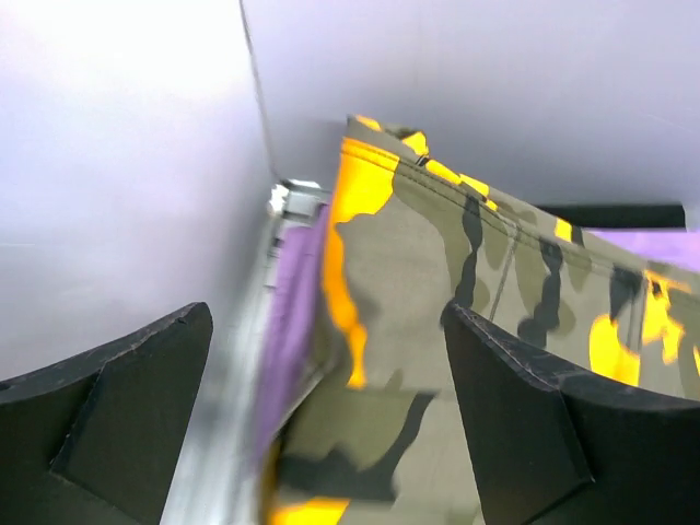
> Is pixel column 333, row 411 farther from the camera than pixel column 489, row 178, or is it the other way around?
Pixel column 489, row 178
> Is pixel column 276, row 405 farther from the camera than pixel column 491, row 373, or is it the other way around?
Pixel column 276, row 405
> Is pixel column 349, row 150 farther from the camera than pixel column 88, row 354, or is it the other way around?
Pixel column 349, row 150
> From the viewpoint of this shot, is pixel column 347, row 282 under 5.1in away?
No
